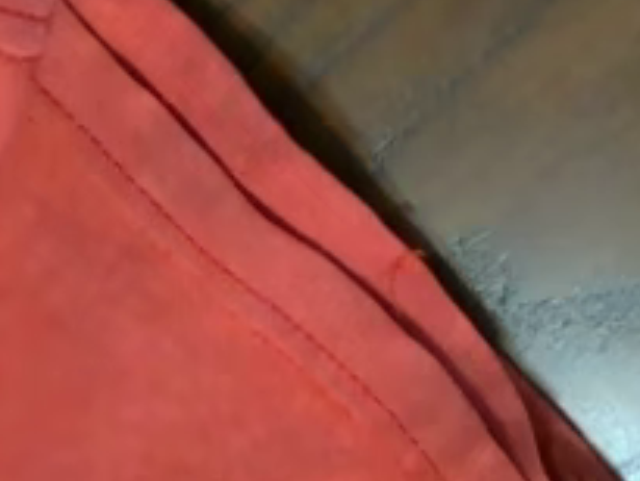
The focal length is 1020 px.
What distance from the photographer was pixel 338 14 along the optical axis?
0.16 metres

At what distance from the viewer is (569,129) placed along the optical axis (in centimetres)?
16.3

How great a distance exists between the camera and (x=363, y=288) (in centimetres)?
17.1

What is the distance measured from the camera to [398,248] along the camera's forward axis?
17.0 cm

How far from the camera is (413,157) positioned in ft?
0.55

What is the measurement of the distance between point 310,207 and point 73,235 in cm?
4.2

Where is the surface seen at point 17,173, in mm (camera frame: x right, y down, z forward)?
(-53, -12, 172)

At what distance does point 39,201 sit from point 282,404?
0.06m

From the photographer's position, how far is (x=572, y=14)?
0.517ft

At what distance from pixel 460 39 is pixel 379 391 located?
0.06m

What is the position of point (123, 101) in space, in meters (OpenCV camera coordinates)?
(-0.033, -0.023, 0.166)

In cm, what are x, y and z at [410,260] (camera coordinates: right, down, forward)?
(1.4, 0.4, 17.0)

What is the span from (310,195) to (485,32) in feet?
0.12

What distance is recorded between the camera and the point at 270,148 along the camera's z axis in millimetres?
166

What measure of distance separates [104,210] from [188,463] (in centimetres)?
5.1

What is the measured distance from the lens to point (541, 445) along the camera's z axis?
0.18 m

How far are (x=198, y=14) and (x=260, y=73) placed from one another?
0.044ft

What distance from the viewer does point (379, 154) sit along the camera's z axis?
167 mm
